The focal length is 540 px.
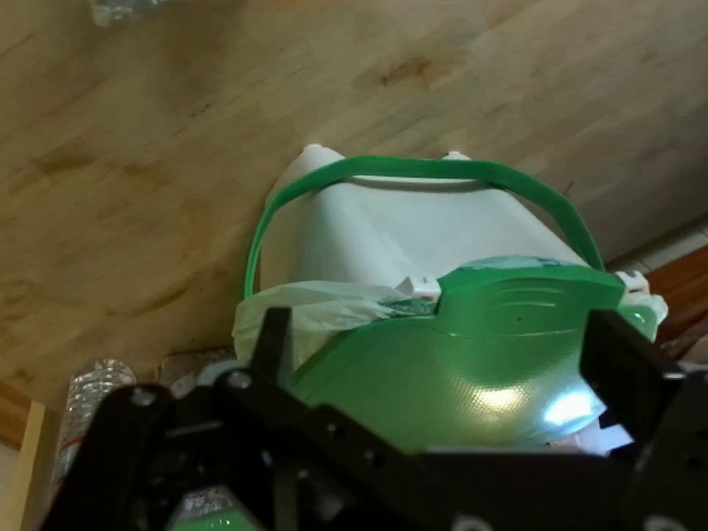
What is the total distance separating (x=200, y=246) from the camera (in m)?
0.495

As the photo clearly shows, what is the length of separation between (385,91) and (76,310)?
0.350 metres

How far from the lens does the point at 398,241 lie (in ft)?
1.119

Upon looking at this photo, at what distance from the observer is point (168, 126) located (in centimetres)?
41.5

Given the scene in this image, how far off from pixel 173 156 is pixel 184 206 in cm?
4.9

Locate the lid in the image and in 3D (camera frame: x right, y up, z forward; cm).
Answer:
(418,369), at (3.5, -5.6, 29.5)

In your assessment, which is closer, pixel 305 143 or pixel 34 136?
pixel 34 136

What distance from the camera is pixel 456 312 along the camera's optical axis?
10.93 inches

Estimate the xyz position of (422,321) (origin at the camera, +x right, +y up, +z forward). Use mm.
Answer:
(35, -28, 274)

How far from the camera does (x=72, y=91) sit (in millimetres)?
379

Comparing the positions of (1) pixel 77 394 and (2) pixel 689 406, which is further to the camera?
(1) pixel 77 394

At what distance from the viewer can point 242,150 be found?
1.459 ft

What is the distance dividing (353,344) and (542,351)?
4.54 inches

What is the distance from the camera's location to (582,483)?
3.54 inches

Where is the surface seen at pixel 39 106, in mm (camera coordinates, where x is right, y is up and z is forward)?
(-226, 114, 381)

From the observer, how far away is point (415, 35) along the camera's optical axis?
0.421 metres

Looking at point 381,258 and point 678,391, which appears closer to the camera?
point 678,391

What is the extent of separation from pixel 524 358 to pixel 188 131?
0.978 ft
